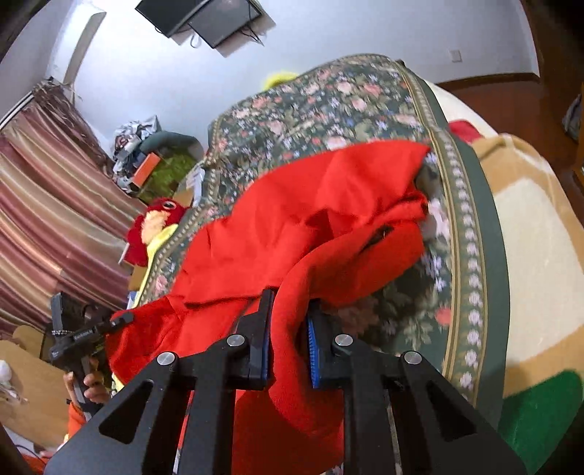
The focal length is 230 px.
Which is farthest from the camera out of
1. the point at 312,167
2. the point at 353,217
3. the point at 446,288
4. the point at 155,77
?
the point at 155,77

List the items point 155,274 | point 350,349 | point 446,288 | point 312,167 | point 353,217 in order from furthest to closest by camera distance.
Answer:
point 155,274, point 312,167, point 353,217, point 446,288, point 350,349

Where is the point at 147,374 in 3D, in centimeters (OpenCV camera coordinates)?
(-4.4, 4.3, 5.2)

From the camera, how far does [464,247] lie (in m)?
0.178

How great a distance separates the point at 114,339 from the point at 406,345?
0.417 m

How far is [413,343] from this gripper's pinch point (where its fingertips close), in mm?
122

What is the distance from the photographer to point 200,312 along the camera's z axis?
0.276 meters

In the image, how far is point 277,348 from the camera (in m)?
0.077

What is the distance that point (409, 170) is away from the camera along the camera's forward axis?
223mm

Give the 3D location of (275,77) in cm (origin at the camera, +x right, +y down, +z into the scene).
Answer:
(-6.3, -109.6, 121.1)

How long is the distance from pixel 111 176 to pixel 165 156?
0.723 meters

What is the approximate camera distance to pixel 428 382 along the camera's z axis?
50 mm

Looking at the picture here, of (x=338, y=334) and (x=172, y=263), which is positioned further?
(x=172, y=263)

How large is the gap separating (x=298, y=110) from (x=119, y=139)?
174.0cm

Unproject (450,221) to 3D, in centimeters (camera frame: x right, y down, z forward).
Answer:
(18.7, -2.2, 20.4)

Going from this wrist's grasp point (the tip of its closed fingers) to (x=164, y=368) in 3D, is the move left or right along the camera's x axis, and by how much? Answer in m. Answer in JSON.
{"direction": "left", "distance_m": 0.041}

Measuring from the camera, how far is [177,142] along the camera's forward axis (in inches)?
61.10

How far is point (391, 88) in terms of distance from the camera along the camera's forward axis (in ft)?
1.367

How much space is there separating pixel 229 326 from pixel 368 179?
0.231 meters

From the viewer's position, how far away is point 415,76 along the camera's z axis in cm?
41.3

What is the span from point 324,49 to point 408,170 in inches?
53.41

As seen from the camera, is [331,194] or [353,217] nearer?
[353,217]

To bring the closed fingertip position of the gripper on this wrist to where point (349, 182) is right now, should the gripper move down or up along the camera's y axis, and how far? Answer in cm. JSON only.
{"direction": "up", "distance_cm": 10.8}

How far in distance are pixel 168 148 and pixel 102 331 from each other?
5.577 ft

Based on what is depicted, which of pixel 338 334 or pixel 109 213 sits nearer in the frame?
pixel 338 334

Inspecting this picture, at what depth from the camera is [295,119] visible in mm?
558

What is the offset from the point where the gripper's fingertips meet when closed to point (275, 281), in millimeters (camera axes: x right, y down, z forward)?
(-11, 2, 83)
